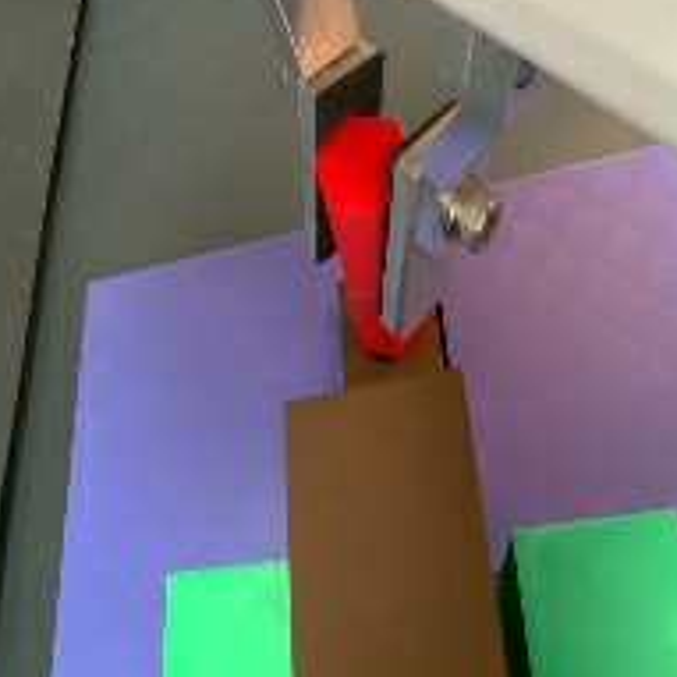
Estimate depth: the spot at pixel (373, 646).
A. 2.9 cm
B. 12.9 cm
C. 7.8 cm
D. 4.8 cm
C. 7.8 cm
What is the distance between the camera and the spot at pixel (54, 618)?
A. 12.2 cm
B. 23.1 cm
B. 23.1 cm
Can you tell how far the spot at pixel (249, 207) is from the camera?
A. 28.4 cm
B. 49.3 cm
C. 9.4 cm
D. 16.3 cm
A. 28.4 cm
Of the two, the spot at pixel (604, 469) and the spot at pixel (540, 646), which is closest to the camera?
A. the spot at pixel (540, 646)
B. the spot at pixel (604, 469)
A. the spot at pixel (540, 646)
